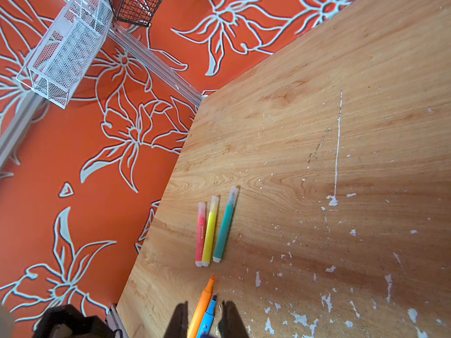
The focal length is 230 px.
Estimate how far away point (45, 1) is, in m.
0.643
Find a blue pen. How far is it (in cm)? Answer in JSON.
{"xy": [207, 319], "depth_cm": 35.0}
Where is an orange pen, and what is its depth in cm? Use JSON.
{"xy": [207, 292], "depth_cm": 37.5}
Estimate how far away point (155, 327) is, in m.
0.469
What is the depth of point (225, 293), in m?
0.358
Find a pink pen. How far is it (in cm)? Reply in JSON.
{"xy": [203, 205], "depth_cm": 51.1}
